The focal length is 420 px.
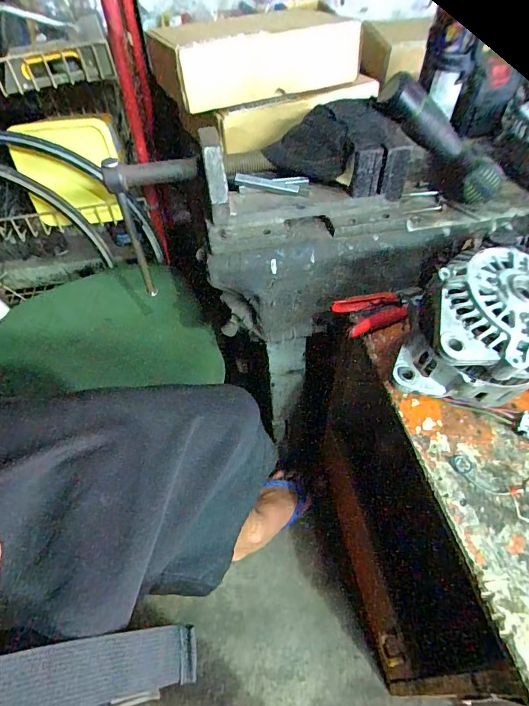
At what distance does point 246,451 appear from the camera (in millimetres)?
441

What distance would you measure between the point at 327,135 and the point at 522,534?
47.7cm

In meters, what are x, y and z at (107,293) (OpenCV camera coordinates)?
(-0.321, -0.122, 0.851)

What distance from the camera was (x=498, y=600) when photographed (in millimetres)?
336

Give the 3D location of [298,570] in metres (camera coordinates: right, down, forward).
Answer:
(0.066, 0.419, 0.802)

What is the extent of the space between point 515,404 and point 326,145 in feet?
1.235

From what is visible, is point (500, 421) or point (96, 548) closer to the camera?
point (96, 548)

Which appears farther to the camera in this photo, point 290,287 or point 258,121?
point 258,121

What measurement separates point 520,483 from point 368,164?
0.388m

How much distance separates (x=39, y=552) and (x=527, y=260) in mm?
476

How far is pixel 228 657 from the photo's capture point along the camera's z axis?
0.710 m

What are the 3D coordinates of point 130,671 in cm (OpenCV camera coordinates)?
(-7.9, 18.8, 24.6)

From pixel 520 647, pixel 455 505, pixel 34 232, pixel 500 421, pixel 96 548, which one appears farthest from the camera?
pixel 34 232

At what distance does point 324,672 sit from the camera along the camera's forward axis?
696 millimetres

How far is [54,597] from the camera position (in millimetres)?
259

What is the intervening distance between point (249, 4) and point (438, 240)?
0.612 m

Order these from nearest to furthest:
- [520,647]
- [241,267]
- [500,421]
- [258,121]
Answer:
[520,647], [500,421], [241,267], [258,121]

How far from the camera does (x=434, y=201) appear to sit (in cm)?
56.9

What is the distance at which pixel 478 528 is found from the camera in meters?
0.373

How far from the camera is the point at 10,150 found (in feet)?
2.560

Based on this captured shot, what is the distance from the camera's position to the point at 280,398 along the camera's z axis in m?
0.757

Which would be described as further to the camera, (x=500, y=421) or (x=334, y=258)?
(x=334, y=258)

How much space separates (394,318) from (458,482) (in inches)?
8.42
